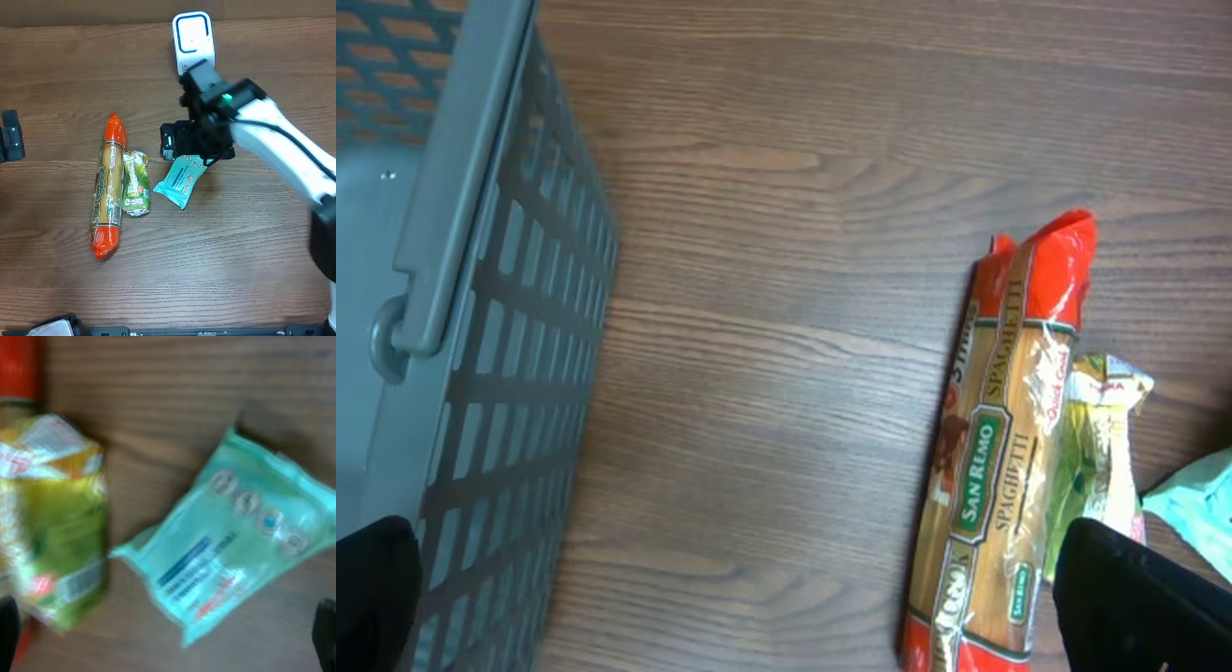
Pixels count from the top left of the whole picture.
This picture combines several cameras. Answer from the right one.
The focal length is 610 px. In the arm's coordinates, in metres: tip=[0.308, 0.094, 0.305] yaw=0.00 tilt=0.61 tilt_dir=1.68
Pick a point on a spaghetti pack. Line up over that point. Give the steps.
Spaghetti pack: at (996, 465)
Spot straight below the gripper: (760, 459)
Gap right in the image ≈ 0.134 m
Gap up in the image ≈ 0.001 m
Image right, in the arm's axes = (cos(yaw), sin(yaw)) = (cos(0.00), sin(0.00)) = (1.000, 0.000)
Image up, in the arm's axes = (-sin(yaw), cos(yaw)) = (0.000, 1.000)
Move = gap right × image right + gap up × image up = 0.134 × (1.000, 0.000) + 0.001 × (0.000, 1.000) = (0.134, 0.001) m
Goal = tip + move = (0.308, 0.094) + (0.134, 0.001) = (0.442, 0.095) m
Distance to move = √(0.134² + 0.001²) = 0.134 m
Lined up before the move (within 0.02 m)? 0.134 ≥ 0.02, so no
